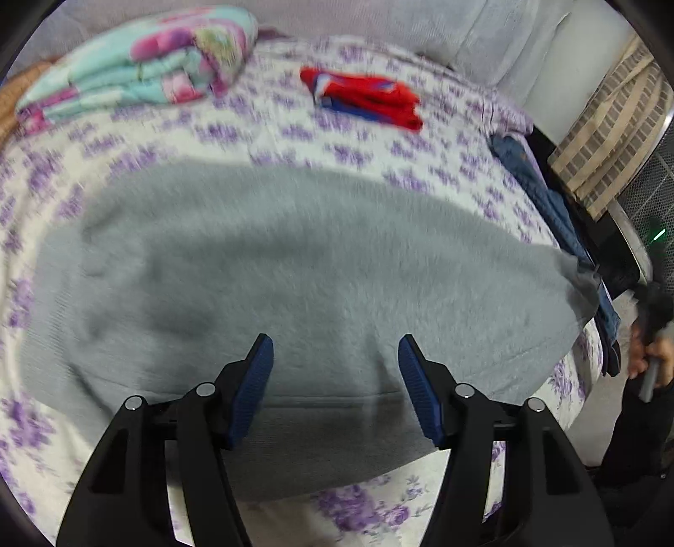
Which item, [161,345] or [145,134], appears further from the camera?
[145,134]

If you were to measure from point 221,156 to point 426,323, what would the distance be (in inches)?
9.05

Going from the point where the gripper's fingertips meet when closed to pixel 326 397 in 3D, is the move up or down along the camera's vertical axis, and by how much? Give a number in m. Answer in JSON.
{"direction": "down", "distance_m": 0.025}

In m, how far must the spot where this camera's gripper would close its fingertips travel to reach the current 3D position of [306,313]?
0.023

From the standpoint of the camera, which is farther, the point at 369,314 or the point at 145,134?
the point at 145,134

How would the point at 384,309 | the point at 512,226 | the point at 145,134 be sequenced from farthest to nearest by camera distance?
1. the point at 512,226
2. the point at 145,134
3. the point at 384,309

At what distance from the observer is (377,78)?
417mm

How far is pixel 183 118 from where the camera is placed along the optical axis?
0.755 ft

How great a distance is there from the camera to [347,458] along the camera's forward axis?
109 millimetres

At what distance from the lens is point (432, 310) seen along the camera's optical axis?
6.63 inches

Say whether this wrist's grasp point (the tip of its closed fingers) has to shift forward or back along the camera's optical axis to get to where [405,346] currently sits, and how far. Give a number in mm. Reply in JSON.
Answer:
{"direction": "back", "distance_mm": 22}

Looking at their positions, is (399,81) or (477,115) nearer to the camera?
(399,81)

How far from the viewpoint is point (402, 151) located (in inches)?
14.00

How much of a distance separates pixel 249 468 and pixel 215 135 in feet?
0.946

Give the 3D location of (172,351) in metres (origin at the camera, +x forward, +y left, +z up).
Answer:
(0.099, 0.075, -0.035)

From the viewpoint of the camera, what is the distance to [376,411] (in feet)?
0.406

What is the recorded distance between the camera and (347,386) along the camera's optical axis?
0.125 m

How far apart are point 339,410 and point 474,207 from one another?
0.345 meters

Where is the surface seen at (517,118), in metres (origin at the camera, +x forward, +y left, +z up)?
(0.614, -0.644, 0.557)

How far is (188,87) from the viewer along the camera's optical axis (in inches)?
9.28

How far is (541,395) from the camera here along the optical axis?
0.637 feet

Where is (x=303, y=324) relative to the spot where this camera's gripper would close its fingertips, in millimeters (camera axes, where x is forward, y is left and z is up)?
(4, 16, 10)

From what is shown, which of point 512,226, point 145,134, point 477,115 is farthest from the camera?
point 477,115

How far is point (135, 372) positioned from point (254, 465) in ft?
0.227

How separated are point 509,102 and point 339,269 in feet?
3.446

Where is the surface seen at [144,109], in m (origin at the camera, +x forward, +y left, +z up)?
(0.225, 0.261, 0.230)

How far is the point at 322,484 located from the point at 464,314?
14.9 cm
